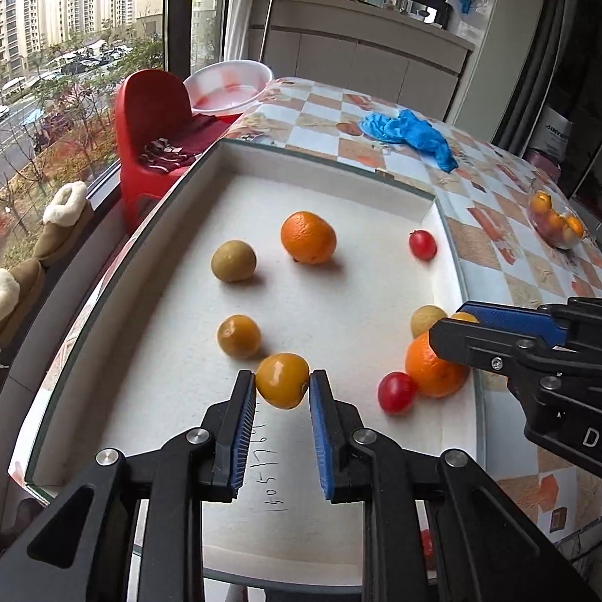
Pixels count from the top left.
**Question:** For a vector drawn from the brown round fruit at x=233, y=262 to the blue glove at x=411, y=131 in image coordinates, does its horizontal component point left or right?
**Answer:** right

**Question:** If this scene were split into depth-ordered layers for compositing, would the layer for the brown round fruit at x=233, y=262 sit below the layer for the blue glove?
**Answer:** no

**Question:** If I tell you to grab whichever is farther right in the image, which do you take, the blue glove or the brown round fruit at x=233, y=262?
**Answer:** the blue glove

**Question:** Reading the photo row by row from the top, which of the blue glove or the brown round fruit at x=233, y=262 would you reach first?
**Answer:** the blue glove

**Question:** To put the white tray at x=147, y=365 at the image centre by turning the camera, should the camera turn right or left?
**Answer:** left

